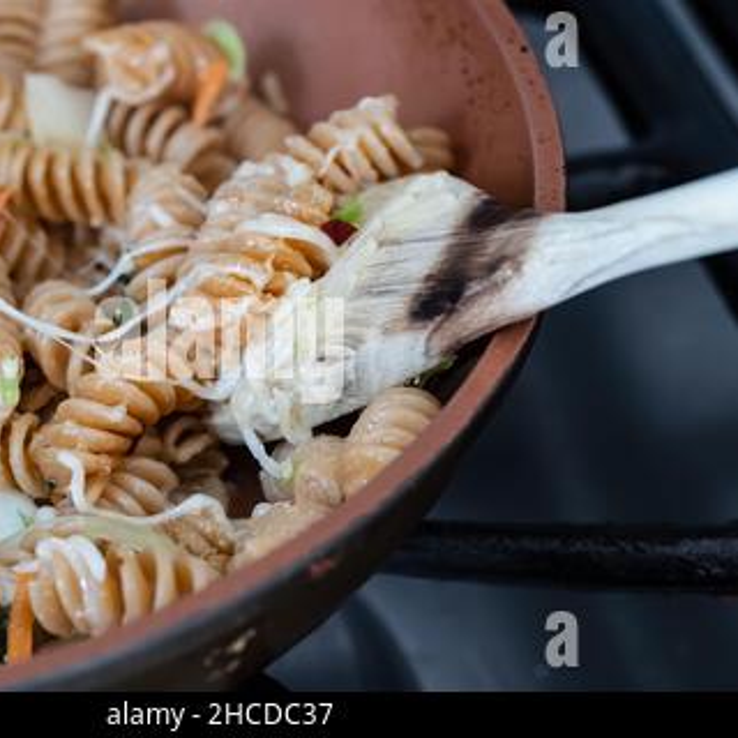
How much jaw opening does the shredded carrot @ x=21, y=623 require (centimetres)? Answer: 0.4cm
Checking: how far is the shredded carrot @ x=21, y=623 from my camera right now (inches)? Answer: I'd estimate 15.3in.
